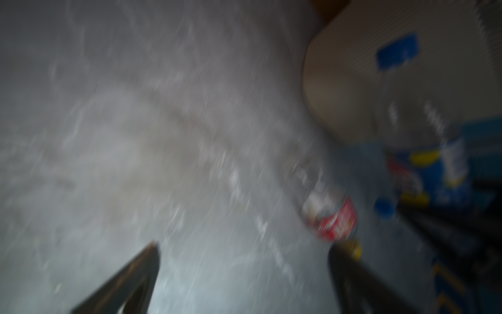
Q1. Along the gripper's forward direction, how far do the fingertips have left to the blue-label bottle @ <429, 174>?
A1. about 8.1 centimetres

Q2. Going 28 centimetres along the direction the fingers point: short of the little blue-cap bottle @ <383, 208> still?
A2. no

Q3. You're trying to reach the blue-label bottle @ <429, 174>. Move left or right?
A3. right

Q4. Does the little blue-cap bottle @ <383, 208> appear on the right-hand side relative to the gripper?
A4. yes

